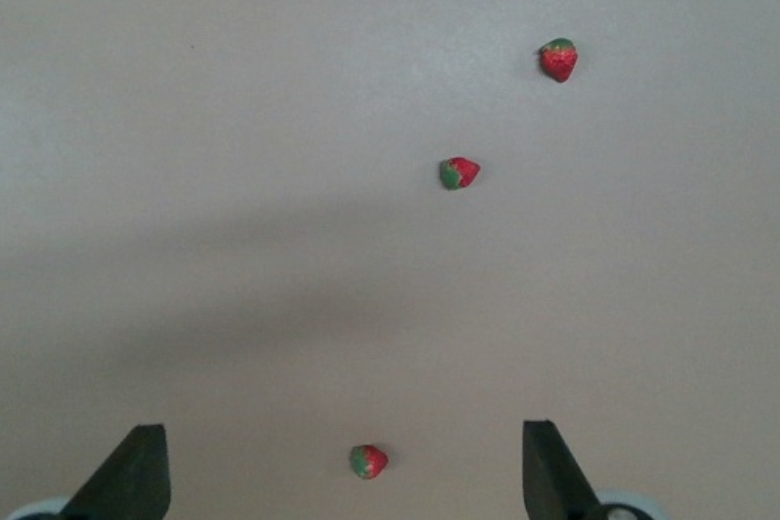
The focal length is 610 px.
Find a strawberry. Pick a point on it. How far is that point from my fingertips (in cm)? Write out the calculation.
Where the fingertips would meet: pixel (346, 431), depth: about 16.4 cm
Strawberry: pixel (557, 56), depth: about 56.0 cm
Forward = object depth - fingertip depth = 56.0 - 16.4 = 39.6 cm
Right of the fingertips: about 17.0 cm
Down from the fingertips: about -20.3 cm
Distance = sqrt(forward^2 + right^2 + down^2) = sqrt(39.6^2 + 17.0^2 + (-20.3)^2) = 47.6 cm
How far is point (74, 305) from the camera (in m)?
0.611
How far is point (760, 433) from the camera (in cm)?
63.7
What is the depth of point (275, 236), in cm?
60.1
